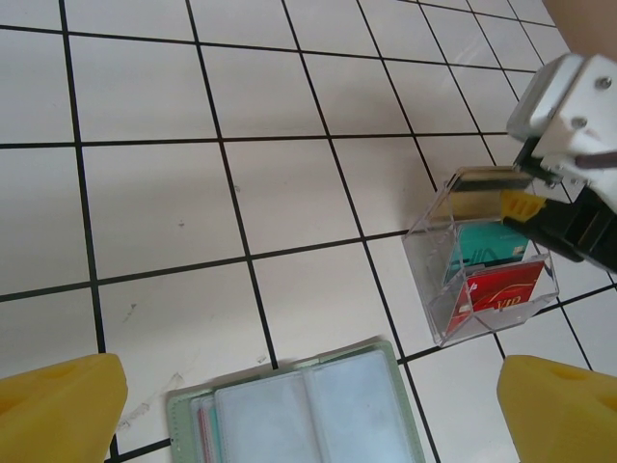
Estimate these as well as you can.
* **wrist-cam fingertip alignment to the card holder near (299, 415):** Left by 0.01 m / down by 0.14 m.
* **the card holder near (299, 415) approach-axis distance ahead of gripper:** 0.10 m.
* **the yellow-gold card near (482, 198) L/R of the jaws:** Right.
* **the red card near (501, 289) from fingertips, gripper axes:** Right by 0.15 m / down by 0.10 m / forward by 0.18 m.
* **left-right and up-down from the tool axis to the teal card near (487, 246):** Right by 0.14 m / down by 0.07 m.
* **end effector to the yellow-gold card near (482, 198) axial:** 0.22 m.
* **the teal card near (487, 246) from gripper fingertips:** 0.25 m.
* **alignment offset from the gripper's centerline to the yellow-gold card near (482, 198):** Right by 0.14 m / down by 0.04 m.
